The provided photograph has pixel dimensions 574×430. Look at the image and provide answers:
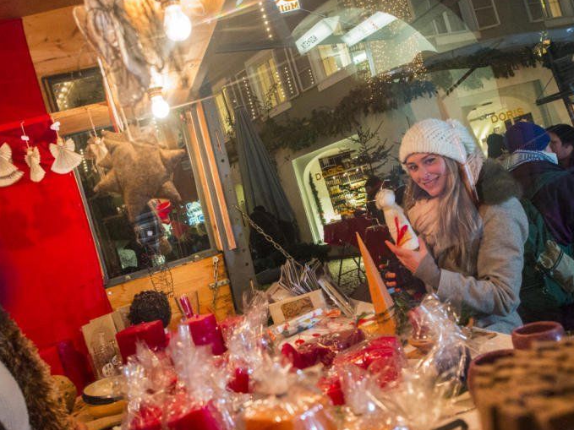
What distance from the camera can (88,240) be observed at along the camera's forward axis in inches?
135

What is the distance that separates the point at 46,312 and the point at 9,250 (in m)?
0.45

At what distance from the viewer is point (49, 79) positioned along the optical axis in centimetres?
356

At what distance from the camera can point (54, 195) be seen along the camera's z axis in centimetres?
341

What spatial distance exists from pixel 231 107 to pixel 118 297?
4.82 feet

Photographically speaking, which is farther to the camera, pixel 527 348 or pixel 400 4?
pixel 400 4

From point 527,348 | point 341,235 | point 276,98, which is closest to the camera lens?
point 527,348

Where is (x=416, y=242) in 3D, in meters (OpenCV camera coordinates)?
(0.55, 0.12, 2.24)

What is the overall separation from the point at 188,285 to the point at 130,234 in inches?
19.7

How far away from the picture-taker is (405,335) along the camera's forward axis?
1.60 m

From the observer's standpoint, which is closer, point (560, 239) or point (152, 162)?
point (560, 239)

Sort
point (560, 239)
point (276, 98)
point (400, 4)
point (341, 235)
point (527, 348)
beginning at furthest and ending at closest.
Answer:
1. point (276, 98)
2. point (341, 235)
3. point (400, 4)
4. point (560, 239)
5. point (527, 348)

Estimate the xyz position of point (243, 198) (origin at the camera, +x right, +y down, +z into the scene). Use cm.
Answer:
(-31, -12, 370)

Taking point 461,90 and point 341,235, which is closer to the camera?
point 461,90

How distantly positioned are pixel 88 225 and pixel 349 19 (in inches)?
81.3

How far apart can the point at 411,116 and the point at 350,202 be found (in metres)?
0.64

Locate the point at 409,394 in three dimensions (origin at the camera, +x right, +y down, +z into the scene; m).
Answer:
(0.22, 0.32, 0.95)

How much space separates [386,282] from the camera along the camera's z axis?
94.3 inches

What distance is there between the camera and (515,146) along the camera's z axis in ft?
6.37

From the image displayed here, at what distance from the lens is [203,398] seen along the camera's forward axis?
109 centimetres

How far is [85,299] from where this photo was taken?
3.41 m

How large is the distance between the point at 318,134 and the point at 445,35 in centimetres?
106

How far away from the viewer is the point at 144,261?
352 centimetres
